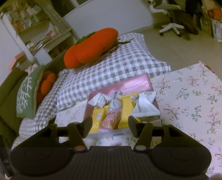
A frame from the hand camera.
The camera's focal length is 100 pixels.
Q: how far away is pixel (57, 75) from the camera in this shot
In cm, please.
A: 78.4cm
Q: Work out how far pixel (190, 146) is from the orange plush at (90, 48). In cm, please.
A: 50.5cm
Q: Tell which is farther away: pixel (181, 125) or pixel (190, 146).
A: pixel (181, 125)
